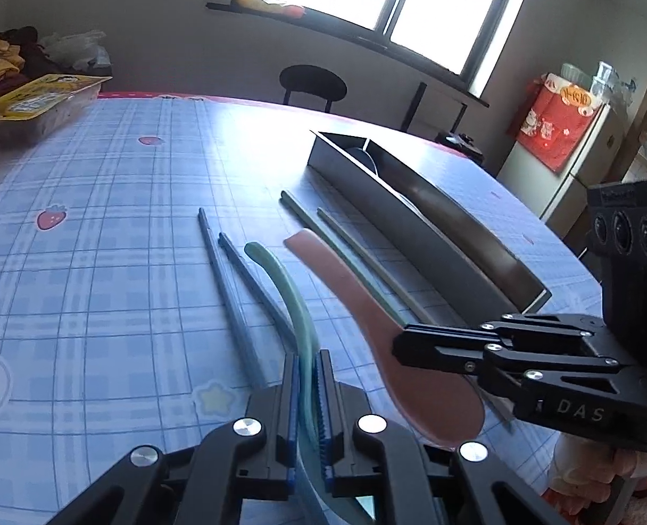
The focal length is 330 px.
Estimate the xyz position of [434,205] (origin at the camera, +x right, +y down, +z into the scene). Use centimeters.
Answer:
(12.0, -6.2, 33.6)

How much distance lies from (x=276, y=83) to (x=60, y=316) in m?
1.262

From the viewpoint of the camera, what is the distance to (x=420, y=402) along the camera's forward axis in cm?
14.6

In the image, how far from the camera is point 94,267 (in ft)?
0.520

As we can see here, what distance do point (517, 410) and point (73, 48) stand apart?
1.126m

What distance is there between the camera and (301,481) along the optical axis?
4.57 inches

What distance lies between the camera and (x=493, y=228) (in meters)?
0.431

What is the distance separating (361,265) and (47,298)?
0.695 ft

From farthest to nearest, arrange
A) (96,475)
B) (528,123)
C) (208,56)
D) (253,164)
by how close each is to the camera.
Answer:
(528,123) > (208,56) > (253,164) > (96,475)

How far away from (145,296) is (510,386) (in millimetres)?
181

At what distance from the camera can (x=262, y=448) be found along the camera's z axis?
0.234 feet

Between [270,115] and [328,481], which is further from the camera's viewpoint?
[270,115]

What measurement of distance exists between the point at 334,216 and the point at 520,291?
0.623 feet

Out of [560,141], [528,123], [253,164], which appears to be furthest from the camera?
[528,123]

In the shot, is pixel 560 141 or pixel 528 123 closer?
pixel 560 141

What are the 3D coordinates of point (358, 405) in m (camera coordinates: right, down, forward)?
(0.011, 0.041, 0.088)

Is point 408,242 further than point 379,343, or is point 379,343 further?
point 408,242

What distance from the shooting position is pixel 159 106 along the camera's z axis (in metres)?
0.386

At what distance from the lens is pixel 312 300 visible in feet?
0.657

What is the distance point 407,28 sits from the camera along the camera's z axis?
4.269 ft

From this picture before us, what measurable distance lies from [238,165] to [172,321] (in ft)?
0.651

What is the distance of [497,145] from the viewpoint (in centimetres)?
186.4

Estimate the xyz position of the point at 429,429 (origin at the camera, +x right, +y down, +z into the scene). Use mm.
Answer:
(53, 81, 140)
